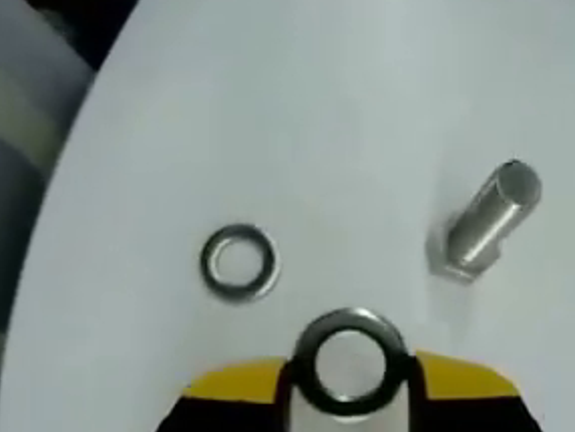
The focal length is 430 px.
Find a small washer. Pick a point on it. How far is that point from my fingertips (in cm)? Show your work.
Where the fingertips would meet: at (348, 365), depth: about 12.5 cm
Small washer: at (242, 232), depth: about 19.0 cm
Ahead = object depth - fingertip depth = 19.0 - 12.5 = 6.5 cm
Right of the fingertips: about -4.7 cm
Down from the fingertips: about -3.4 cm
Distance = sqrt(ahead^2 + right^2 + down^2) = sqrt(6.5^2 + (-4.7)^2 + (-3.4)^2) = 8.7 cm
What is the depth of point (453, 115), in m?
0.230
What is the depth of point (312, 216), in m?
0.197
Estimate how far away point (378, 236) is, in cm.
19.3
